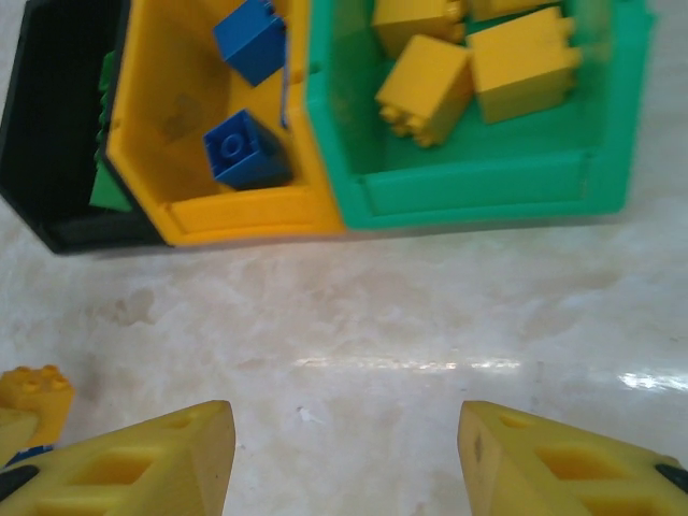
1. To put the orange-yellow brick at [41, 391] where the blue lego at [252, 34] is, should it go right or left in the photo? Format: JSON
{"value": "right"}
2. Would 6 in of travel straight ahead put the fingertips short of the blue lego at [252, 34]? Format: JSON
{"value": true}
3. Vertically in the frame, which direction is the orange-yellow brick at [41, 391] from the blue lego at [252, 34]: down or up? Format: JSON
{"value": "down"}
